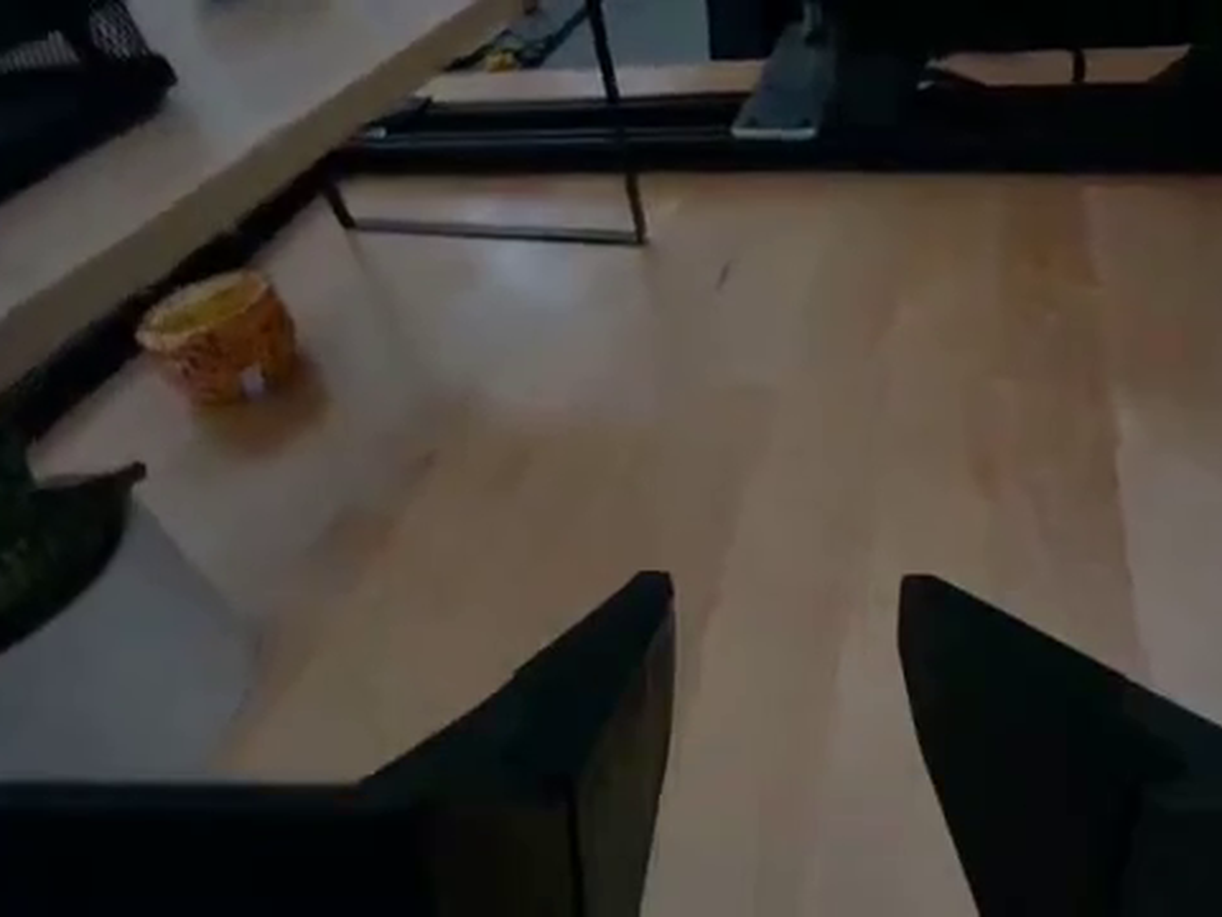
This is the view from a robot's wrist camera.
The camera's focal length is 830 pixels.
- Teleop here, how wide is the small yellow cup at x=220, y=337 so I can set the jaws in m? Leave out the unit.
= 0.058
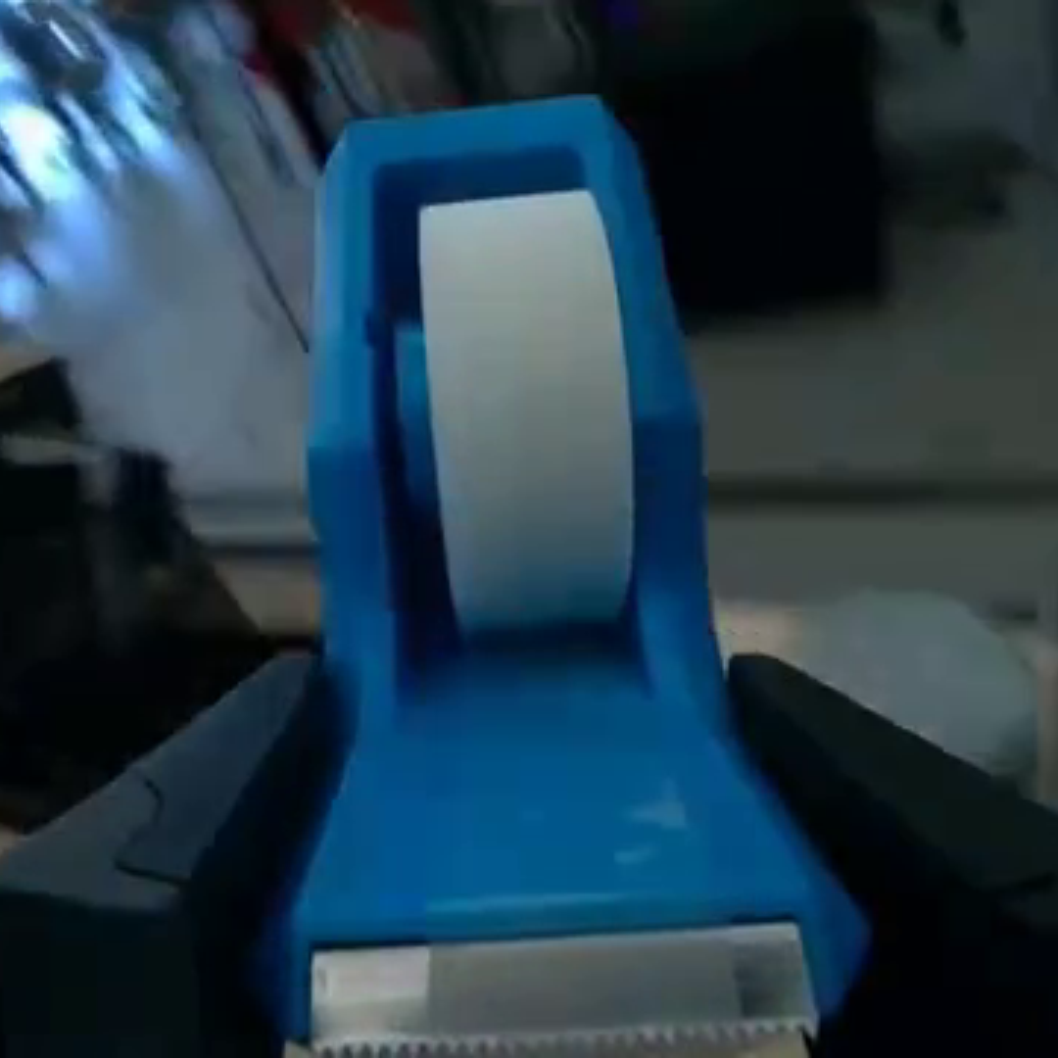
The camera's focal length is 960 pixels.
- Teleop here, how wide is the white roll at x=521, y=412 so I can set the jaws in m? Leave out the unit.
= 0.019
